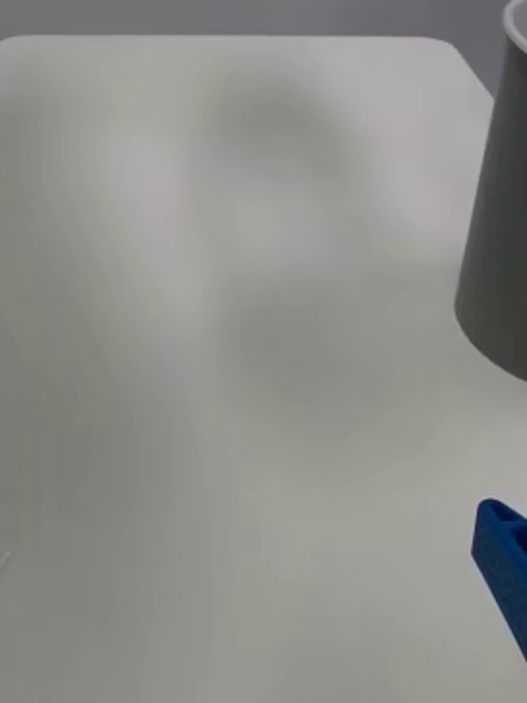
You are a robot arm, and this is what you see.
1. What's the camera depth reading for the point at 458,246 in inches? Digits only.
26.9
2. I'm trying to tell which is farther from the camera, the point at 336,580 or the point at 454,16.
point at 454,16
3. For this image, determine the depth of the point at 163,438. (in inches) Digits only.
19.7
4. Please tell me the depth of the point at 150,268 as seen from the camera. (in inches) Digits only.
24.7
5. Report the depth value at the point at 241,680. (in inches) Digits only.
15.6
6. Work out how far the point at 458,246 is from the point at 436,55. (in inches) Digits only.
16.6
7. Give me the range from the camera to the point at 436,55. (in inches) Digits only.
38.7
